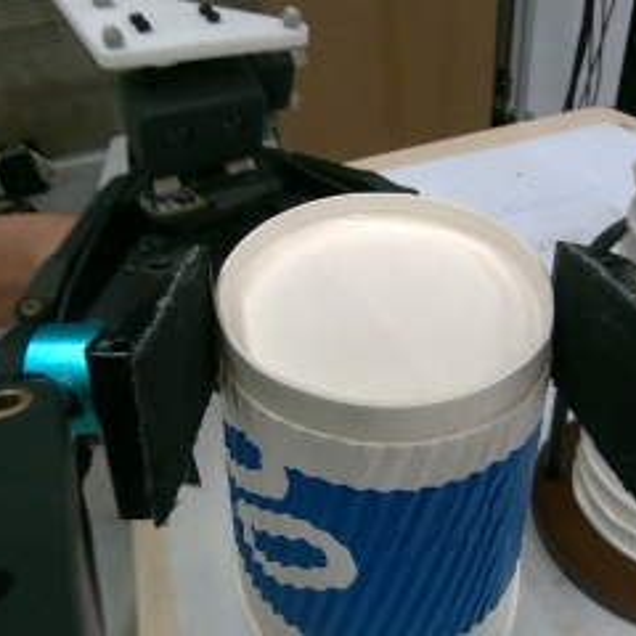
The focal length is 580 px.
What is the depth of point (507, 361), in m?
0.084
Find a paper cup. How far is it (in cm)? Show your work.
Pixel: (385, 292)
Edges: (226, 414), (541, 414)
Span in pixels = 541 - 226 = 315 px
True span ~ 5.0 cm
Depth = focal length * true span / span in pixels = 580 * 5.0 / 315 = 9.2 cm
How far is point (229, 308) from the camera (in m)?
0.092
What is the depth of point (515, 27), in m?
2.024
